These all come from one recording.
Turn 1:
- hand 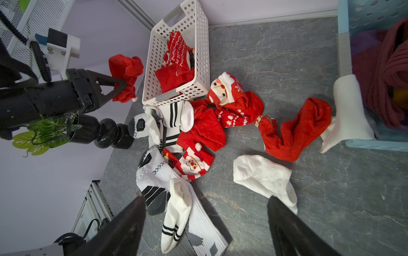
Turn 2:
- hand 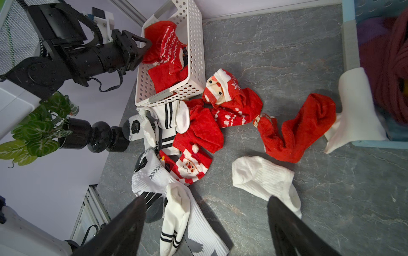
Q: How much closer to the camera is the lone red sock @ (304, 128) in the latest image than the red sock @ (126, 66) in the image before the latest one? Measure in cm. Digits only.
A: 8.8
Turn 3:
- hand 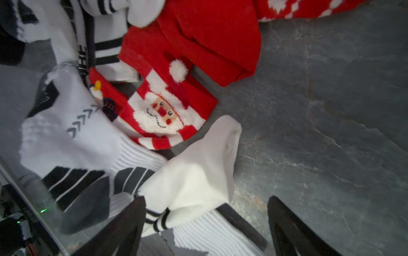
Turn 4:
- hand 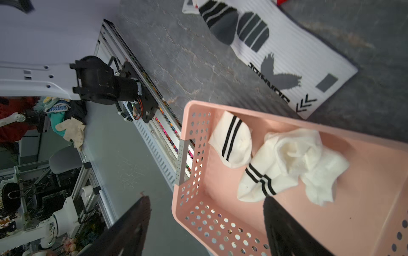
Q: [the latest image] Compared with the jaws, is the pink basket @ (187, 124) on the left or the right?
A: left
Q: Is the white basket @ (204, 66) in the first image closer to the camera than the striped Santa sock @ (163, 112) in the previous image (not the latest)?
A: No
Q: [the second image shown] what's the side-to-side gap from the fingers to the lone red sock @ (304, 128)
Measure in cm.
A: 14.9 right
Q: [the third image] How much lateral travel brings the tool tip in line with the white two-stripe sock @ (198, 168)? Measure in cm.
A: 0.6 left
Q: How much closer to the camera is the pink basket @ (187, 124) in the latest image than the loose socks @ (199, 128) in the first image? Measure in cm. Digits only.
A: 11.6
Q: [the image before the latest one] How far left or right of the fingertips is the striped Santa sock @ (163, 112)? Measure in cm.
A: 4.5 left
